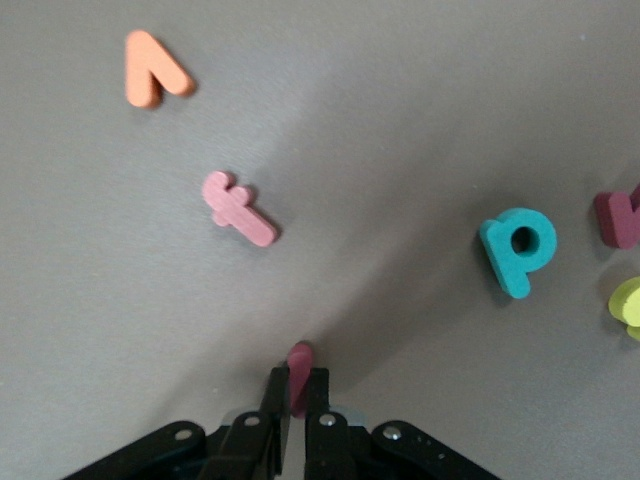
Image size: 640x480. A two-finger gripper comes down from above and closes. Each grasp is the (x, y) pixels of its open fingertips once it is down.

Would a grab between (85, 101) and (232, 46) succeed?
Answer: Yes

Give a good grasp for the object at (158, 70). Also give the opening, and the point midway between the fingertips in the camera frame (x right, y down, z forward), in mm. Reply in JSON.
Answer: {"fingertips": [[121, 129], [183, 18]], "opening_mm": 47, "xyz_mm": [-64, -63, 143]}

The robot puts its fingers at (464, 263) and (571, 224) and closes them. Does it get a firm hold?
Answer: Yes

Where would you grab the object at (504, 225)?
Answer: [[425, 243], [603, 246]]

